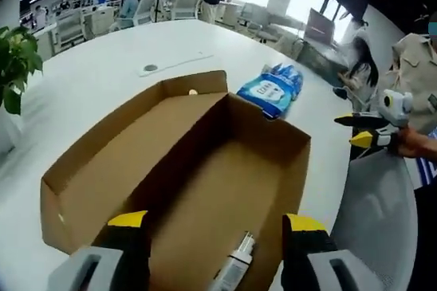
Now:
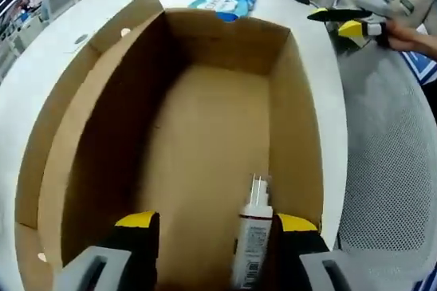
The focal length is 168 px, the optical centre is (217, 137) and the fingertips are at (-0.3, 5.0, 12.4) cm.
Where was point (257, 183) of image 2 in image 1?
[247, 239]
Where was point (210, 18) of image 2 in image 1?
[257, 112]
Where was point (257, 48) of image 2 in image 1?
[283, 144]
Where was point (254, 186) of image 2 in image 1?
[245, 240]
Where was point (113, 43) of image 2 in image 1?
[180, 94]
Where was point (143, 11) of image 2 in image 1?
[212, 85]
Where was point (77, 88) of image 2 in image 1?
[142, 114]
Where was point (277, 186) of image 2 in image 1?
[260, 245]
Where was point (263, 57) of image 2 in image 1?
[284, 152]
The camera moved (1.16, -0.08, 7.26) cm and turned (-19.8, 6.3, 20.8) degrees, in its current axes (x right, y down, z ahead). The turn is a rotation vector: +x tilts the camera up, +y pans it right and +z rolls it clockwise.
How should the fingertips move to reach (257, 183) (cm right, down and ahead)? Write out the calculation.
Match in image 1: (247, 239)
Lens distortion: too large to triangulate
Depth ≈ 15.1 cm
Right of the camera ≈ 3.8 cm
Down from the camera ≈ 4.3 cm
Offset = (right, down, depth) − fingertips = (3.8, 4.3, 15.1) − (-0.3, 5.0, 12.4) = (4.1, -0.7, 2.7) cm
Would the fingertips close on that exact spot? no
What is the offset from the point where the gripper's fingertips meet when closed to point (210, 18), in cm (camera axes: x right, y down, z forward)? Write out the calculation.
Match in image 1: (257, 112)
Lens distortion: too large to triangulate
Depth ≈ 15.7 cm
Right of the camera ≈ -0.8 cm
Down from the camera ≈ -13.6 cm
Offset = (right, down, depth) − fingertips = (-0.8, -13.6, 15.7) − (-0.3, 5.0, 12.4) = (-0.5, -18.6, 3.3) cm
Would the fingertips close on that exact spot? no
